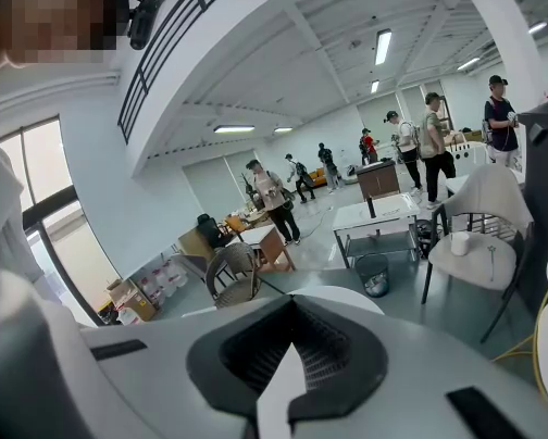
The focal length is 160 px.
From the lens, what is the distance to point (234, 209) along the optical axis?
512.7 centimetres

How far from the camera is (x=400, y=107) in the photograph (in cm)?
370.6

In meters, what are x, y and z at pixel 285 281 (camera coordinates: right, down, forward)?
(0.113, 0.673, 1.704)

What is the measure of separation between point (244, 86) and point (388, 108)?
15.380ft

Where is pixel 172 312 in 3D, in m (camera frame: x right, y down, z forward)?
(-1.673, 1.489, 2.298)

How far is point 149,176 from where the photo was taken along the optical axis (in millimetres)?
3315

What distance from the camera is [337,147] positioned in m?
4.93

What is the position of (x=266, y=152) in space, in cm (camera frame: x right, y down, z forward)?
(-27.3, -227.4, 537.2)

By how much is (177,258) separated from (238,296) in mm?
795

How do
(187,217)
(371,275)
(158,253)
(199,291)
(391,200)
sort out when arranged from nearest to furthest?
(371,275)
(391,200)
(199,291)
(158,253)
(187,217)

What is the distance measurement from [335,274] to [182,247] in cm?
342.8

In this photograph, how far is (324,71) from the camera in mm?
2446

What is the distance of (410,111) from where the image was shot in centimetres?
360.8

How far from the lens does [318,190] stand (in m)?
5.77

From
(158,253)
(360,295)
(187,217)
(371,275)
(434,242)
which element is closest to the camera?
(360,295)

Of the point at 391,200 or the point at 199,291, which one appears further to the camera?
the point at 199,291

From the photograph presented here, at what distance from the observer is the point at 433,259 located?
57.8 centimetres

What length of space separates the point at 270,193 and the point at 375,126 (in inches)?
179.88

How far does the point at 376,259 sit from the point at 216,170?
486.3 cm

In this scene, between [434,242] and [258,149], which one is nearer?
[434,242]

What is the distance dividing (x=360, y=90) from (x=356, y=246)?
480.6cm

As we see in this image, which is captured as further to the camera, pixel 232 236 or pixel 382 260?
pixel 232 236

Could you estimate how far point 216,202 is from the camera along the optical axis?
15.324 feet
